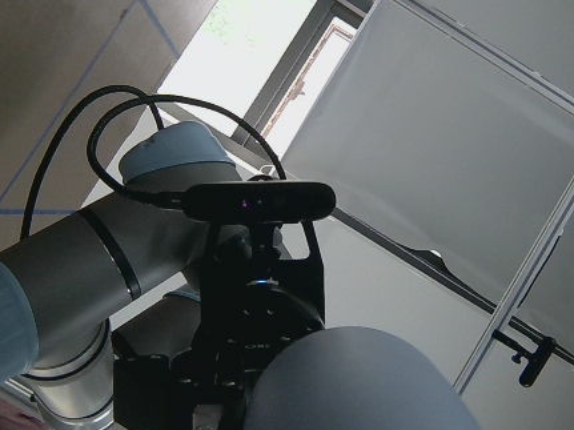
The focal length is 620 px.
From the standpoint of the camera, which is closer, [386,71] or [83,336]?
[83,336]

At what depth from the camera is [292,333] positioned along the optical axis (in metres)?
0.322

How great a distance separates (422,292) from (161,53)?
65.76 inches

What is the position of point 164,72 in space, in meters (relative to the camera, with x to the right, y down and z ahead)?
(-0.252, -0.294, 1.282)

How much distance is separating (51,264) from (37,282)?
0.050 ft

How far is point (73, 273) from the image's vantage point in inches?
17.22

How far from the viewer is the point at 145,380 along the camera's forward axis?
31.7cm

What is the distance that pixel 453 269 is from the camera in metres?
2.570

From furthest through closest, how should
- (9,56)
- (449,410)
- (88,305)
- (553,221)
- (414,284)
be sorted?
(414,284), (553,221), (9,56), (88,305), (449,410)

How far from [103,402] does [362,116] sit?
2.123 metres

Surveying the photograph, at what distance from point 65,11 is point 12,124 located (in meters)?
0.169

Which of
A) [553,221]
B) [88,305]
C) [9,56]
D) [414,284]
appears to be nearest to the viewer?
[88,305]

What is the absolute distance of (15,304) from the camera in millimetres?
419

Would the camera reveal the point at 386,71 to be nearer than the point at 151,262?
No

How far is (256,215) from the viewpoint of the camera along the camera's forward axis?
0.347 m

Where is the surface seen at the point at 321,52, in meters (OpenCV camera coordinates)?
(0.155, -0.731, 2.742)

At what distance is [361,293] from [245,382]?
2.258 metres

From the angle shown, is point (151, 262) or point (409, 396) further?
point (151, 262)

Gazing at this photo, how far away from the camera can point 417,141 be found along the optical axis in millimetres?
2543

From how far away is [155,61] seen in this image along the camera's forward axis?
119.2 centimetres

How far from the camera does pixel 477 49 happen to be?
132.7 centimetres

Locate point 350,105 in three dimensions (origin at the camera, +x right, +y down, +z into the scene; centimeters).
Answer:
(26.6, -45.5, 254.0)

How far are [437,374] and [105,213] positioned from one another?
1.069 ft
